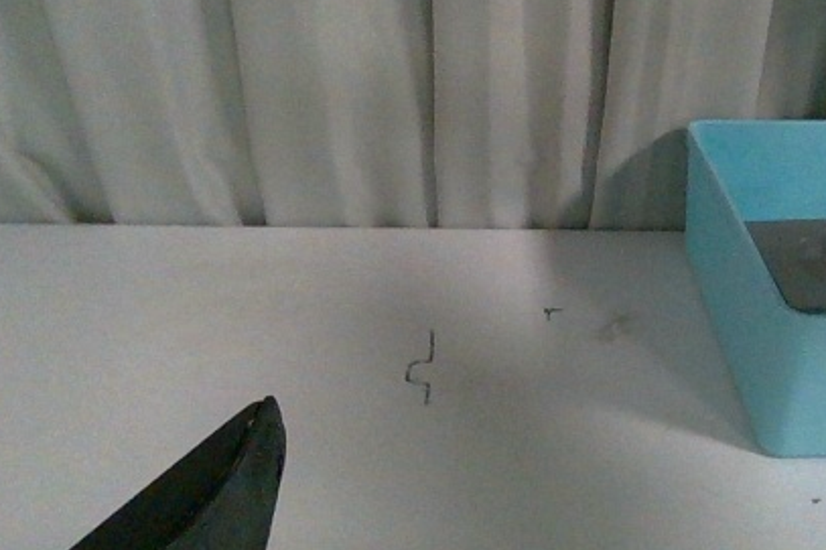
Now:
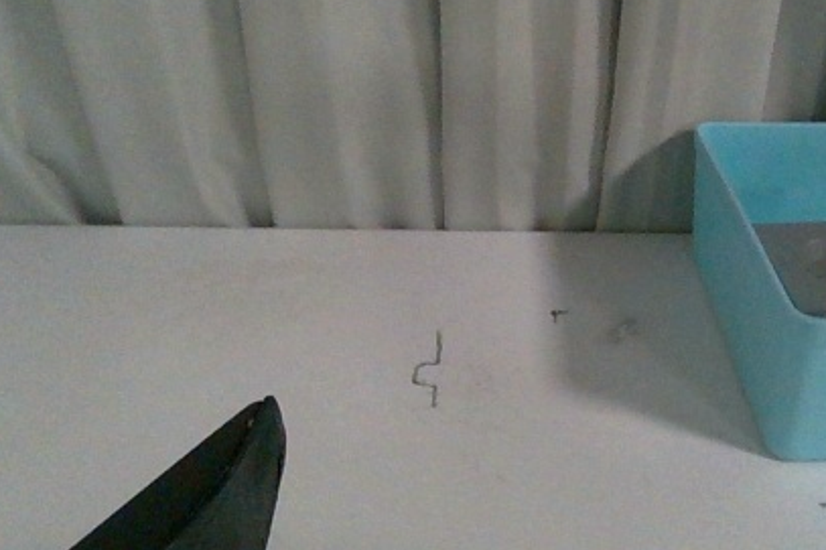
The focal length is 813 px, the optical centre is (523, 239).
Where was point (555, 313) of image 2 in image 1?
[548, 311]
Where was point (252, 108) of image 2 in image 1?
[244, 106]
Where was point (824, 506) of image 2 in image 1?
[817, 502]
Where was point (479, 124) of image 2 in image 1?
[472, 122]
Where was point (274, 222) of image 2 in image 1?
[267, 220]
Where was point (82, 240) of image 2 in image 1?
[74, 238]
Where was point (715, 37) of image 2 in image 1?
[707, 35]
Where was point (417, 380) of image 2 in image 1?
[410, 378]
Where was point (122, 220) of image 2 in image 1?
[114, 218]
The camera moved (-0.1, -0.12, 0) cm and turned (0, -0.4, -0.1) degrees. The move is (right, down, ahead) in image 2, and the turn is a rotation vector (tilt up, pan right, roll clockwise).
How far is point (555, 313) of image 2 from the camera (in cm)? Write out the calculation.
Same point in image 1: (548, 311)
Lens distortion: small
Corrected for the turn = (548, 311) rotated by (0, 0.4, 0.1) degrees = (554, 311)
Disparity in y = 311 − 313 = -2 px, too small to triangulate
Depth by eye ≈ 55.7 cm
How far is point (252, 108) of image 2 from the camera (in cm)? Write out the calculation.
Same point in image 1: (244, 106)
Lens distortion: small
Corrected for the turn = (244, 106) rotated by (0, 0.4, 0.1) degrees = (251, 106)
Disparity in y = 106 − 108 = -2 px, too small to triangulate
Depth by eye ≈ 58.1 cm
